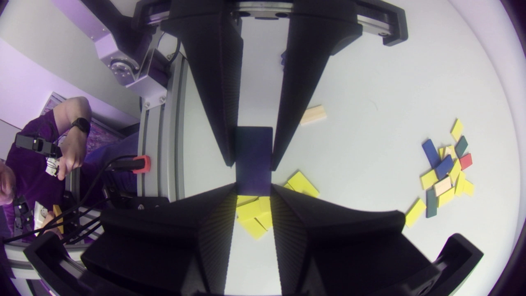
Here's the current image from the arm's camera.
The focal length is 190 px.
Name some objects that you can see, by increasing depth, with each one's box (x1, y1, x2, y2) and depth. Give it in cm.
1. yellow block: [256, 213, 272, 231]; 23.4 cm
2. yellow block: [238, 219, 267, 240]; 23.6 cm
3. yellow block: [288, 171, 319, 197]; 23.8 cm
4. yellow block: [237, 201, 262, 221]; 23.9 cm
5. yellow block: [237, 195, 258, 207]; 25.1 cm

